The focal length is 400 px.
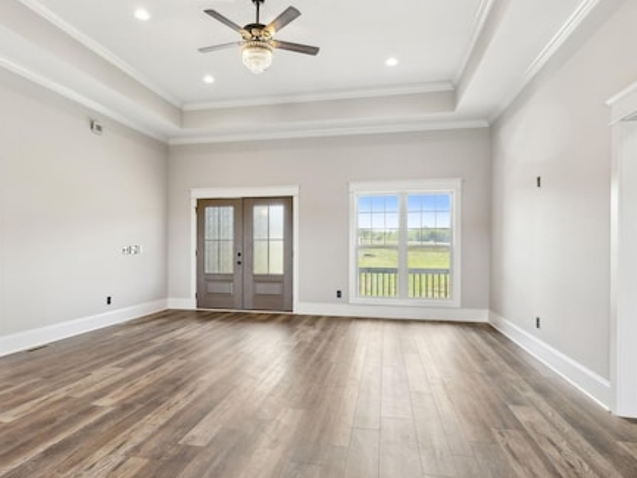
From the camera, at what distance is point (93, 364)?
3944 millimetres

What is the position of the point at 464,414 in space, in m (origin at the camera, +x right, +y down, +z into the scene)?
(1.03, 1.25, 2.87)

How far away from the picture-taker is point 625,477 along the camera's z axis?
209cm

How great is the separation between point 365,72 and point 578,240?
3.46m

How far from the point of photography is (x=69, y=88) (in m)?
5.01

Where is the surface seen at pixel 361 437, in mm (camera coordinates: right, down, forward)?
(262, 1238, 2472)

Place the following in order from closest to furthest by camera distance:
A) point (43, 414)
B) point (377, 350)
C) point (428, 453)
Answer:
point (428, 453), point (43, 414), point (377, 350)

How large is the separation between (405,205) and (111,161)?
15.4 ft

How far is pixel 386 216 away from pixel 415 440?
4760mm

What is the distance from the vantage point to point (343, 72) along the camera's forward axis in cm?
558

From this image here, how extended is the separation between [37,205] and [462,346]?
17.8 ft

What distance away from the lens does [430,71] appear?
18.3 feet

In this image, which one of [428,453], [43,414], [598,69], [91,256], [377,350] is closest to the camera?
[428,453]

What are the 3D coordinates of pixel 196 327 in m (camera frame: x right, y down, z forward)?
(-1.81, 1.31, 5.84)

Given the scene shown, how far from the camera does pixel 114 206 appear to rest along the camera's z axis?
606 cm

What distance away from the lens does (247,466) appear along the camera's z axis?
2.10m

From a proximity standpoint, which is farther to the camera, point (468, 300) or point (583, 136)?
point (468, 300)

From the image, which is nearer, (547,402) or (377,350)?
(547,402)

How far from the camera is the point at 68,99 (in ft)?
17.0

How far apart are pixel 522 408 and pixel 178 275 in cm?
616

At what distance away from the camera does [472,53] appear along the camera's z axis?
484cm

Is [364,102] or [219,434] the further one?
[364,102]

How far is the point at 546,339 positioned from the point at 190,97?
592cm
